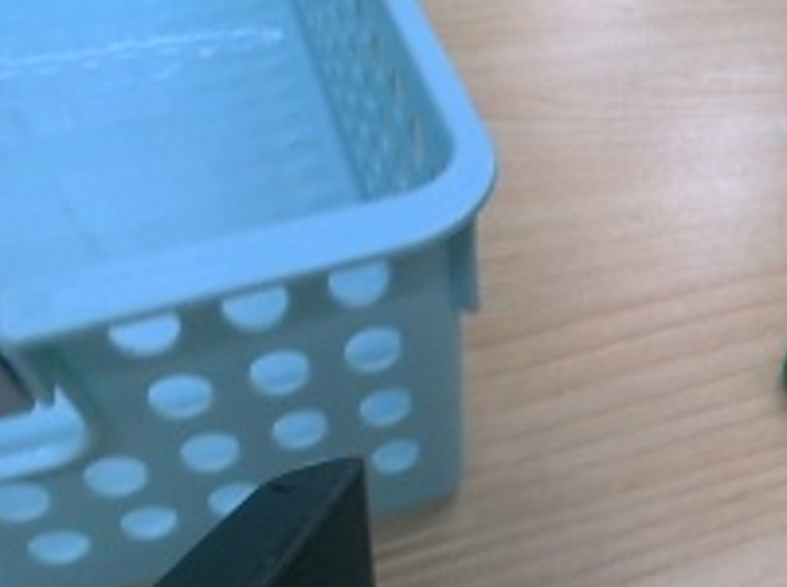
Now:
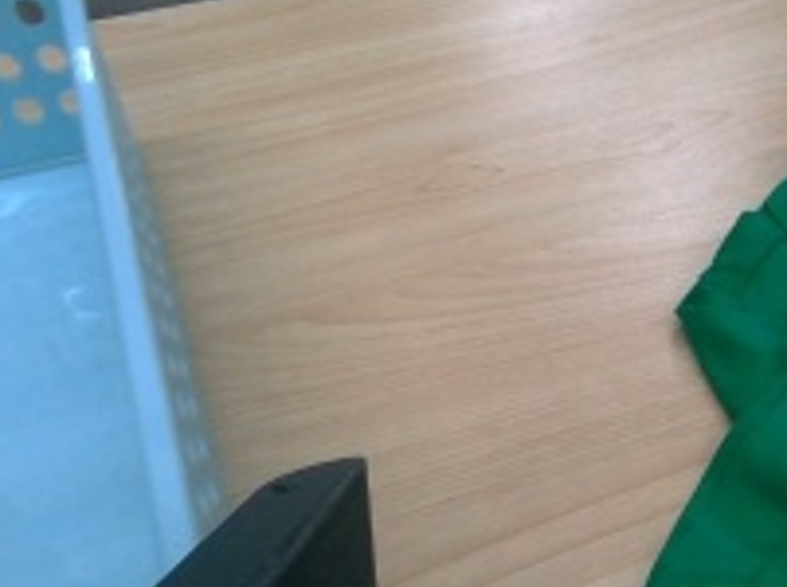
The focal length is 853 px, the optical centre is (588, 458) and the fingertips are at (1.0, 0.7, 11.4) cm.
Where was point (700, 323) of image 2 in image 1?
out of view
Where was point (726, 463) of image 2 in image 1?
out of view
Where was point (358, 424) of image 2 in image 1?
[506, 201]
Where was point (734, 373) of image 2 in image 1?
out of view
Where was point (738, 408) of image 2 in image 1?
out of view
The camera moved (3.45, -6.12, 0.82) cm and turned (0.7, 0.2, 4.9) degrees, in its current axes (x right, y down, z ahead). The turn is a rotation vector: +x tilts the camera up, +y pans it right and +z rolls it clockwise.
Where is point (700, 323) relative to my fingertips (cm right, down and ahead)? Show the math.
Match in image 1: out of view, so can't triangulate
Depth by eye ≈ 25.5 cm
Right of the camera = (x − centre x) × depth / focal length = (700 − 588) × 25.5 / 853 = 3.3 cm
Down from the camera = (y − centre y) × depth / focal length = (323 − 458) × 25.5 / 853 = -4.0 cm
Offset = (right, down, depth) − fingertips = (3.3, -4.0, 25.5) − (1.0, 0.7, 11.4) = (2.3, -4.7, 14.1) cm
Between the fingers? no
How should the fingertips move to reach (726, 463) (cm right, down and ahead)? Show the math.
Match in image 1: out of view, so can't triangulate
Depth by eye ≈ 22.5 cm
Right of the camera = (x − centre x) × depth / focal length = (726 − 588) × 22.5 / 853 = 3.6 cm
Down from the camera = (y − centre y) × depth / focal length = (463 − 458) × 22.5 / 853 = 0.1 cm
Offset = (right, down, depth) − fingertips = (3.6, 0.1, 22.5) − (1.0, 0.7, 11.4) = (2.6, -0.6, 11.1) cm
Between the fingers? no
